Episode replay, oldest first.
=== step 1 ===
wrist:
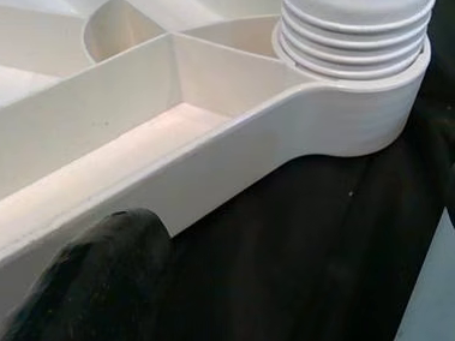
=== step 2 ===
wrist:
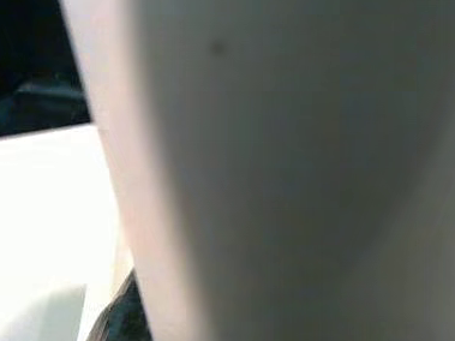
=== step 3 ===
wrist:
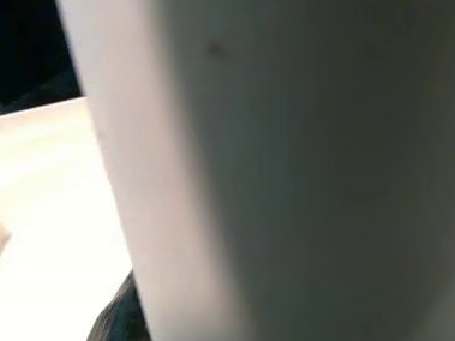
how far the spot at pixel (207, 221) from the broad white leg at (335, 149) about 1.5cm
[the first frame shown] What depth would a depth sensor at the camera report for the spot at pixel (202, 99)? about 19.7cm
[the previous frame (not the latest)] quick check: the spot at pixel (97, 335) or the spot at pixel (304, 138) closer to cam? the spot at pixel (304, 138)
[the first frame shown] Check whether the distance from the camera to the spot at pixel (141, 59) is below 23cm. yep
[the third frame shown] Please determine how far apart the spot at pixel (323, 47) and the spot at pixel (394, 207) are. about 1.7cm
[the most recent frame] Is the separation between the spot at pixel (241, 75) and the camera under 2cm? nope
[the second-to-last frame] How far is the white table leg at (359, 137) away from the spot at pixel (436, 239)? about 1.4cm
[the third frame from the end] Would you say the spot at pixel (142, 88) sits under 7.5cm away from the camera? nope
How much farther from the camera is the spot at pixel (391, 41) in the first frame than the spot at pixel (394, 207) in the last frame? 10.5cm
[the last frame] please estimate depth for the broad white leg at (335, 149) about 4.3cm
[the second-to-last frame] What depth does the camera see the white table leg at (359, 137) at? about 4.4cm
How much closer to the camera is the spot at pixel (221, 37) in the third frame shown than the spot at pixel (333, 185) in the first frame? 12.9cm
